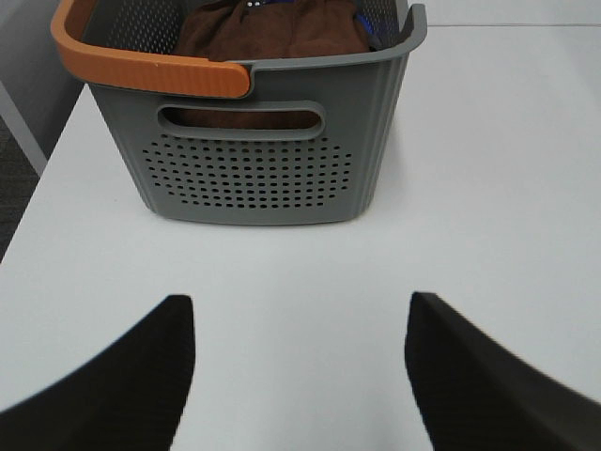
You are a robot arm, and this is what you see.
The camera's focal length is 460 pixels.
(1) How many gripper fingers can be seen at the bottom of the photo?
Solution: Two
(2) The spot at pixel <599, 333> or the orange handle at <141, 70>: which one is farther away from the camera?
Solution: spot at pixel <599, 333>
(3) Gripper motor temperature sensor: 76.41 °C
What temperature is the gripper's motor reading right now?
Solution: 76.41 °C
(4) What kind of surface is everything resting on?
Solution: It's a plain, smooth white surface, like a tabletop.
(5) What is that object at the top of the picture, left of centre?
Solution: It's a grey plastic basket with an orange handle and some dark fabric inside.
